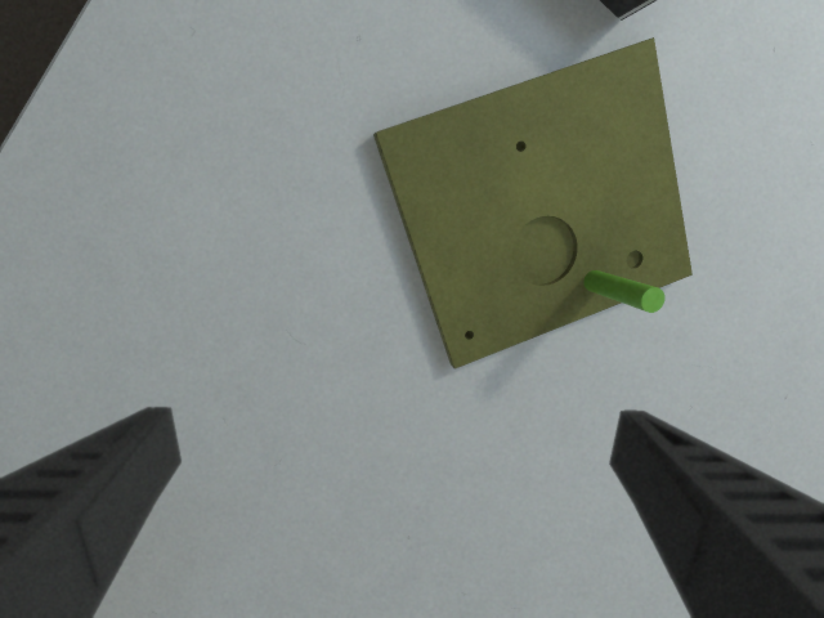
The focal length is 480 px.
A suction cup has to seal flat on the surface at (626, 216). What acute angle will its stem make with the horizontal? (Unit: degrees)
Approx. 90 degrees
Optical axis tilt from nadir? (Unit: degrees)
Approx. 17 degrees
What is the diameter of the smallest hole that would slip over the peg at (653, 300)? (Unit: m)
Approx. 0.01 metres
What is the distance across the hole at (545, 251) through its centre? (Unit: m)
Approx. 0.04 metres
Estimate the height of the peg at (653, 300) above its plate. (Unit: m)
Approx. 0.05 metres
